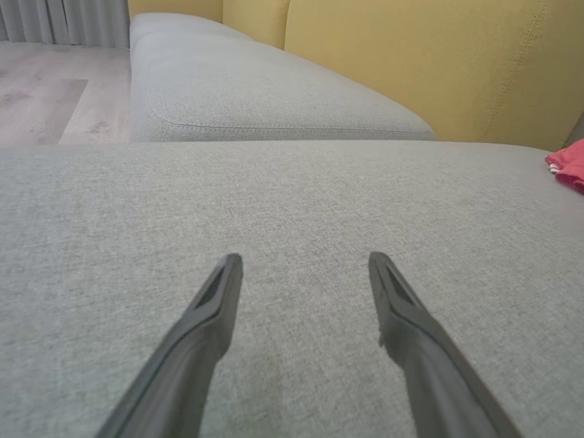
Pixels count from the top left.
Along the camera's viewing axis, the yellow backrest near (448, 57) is 65.9 cm out.
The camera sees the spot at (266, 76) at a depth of 62.8 cm.
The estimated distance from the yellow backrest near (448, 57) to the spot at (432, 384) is 75.9 cm.
